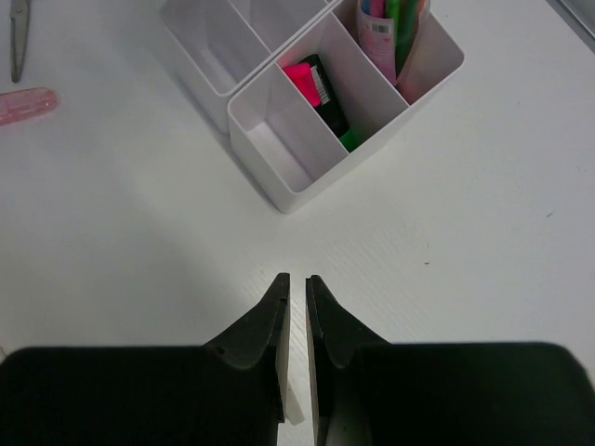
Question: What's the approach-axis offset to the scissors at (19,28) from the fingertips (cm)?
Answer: 28.3

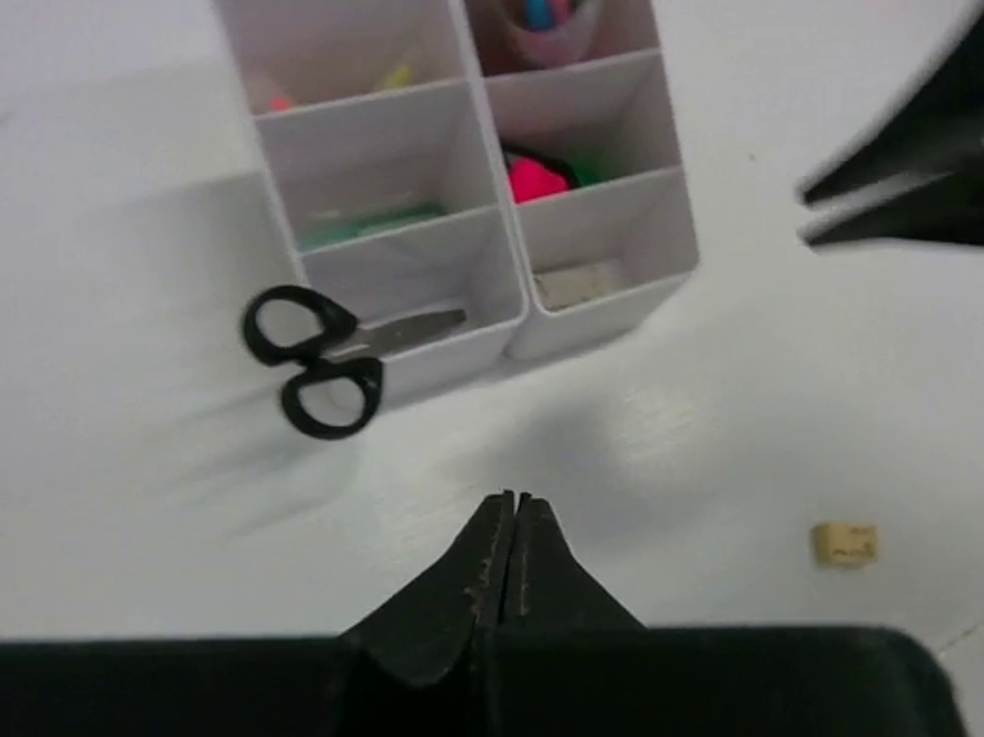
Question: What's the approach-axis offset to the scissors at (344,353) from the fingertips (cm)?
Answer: 13.9

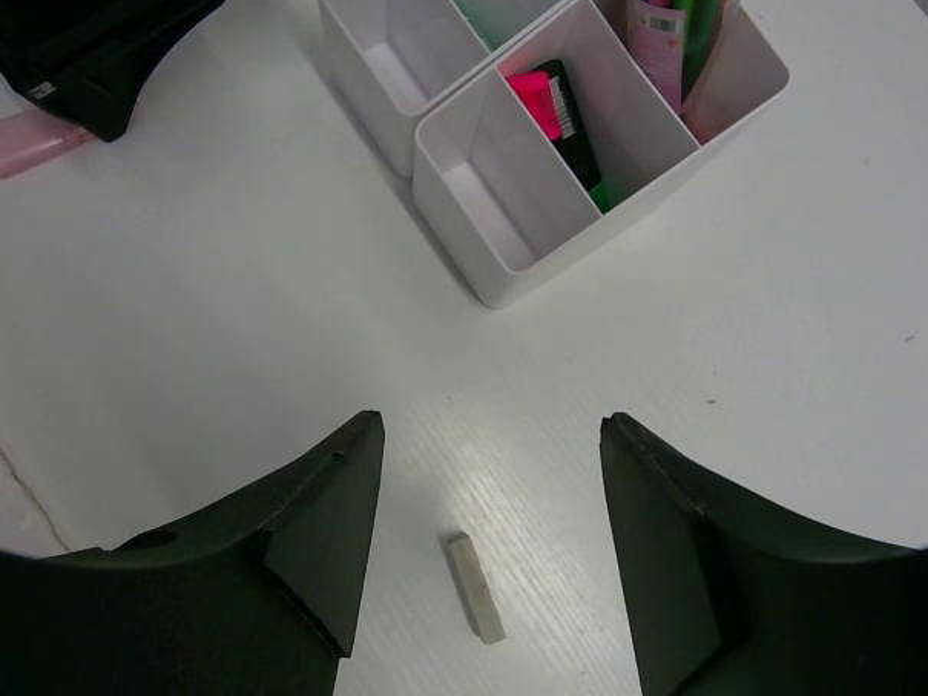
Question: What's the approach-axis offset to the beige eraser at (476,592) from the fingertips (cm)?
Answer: 2.5

